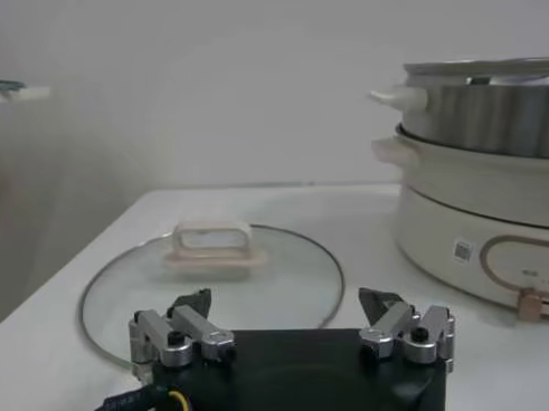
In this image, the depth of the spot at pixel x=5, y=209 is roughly 791 millimetres.
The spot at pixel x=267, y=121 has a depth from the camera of 701 millimetres.
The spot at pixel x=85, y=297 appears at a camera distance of 391 millimetres.
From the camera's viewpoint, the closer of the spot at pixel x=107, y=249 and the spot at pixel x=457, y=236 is the spot at pixel x=457, y=236.
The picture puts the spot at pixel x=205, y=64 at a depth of 669 millimetres.
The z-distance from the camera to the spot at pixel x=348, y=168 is 726 millimetres.
